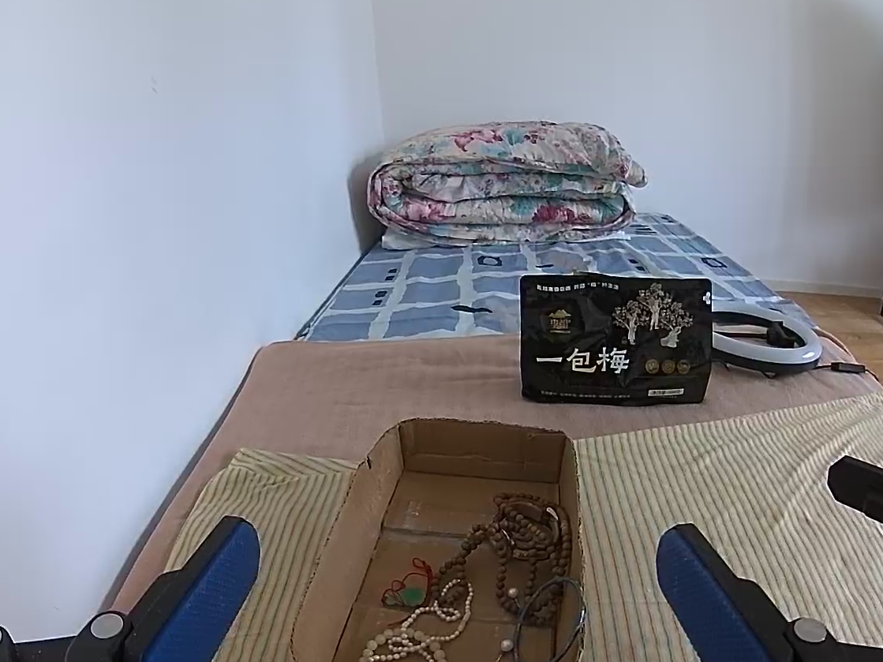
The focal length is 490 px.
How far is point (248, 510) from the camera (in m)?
0.44
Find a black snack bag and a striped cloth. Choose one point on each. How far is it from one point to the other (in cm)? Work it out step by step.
Black snack bag: pixel (615, 339), depth ≈ 54.8 cm
Striped cloth: pixel (689, 510), depth ≈ 40.2 cm
Gap across the image ≈ 17.2 cm
Depth gap = 54.8 − 40.2 = 14.6 cm
Straight-line distance = √(gap across the image² + depth gap²) = √(17.2² + 14.6²) = 22.6 cm
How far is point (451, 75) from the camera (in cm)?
143.7
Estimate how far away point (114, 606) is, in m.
0.33
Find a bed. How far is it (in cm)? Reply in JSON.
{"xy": [310, 393], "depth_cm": 63.0}
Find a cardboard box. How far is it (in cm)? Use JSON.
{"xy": [334, 584], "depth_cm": 32.4}
